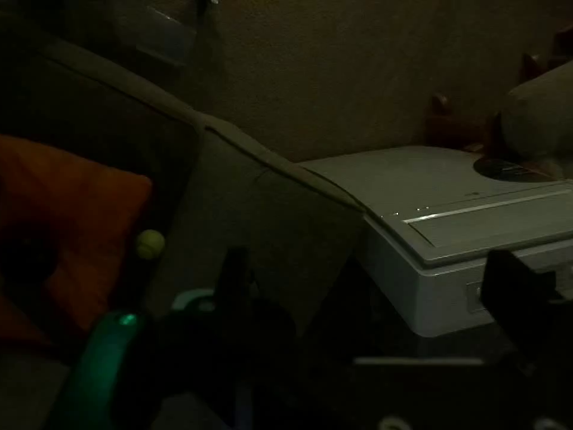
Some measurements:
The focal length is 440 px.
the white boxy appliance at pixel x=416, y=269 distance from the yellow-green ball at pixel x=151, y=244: 49.6 centimetres
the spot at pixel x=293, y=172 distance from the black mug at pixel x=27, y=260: 47.4 centimetres
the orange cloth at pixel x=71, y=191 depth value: 77.2 centimetres
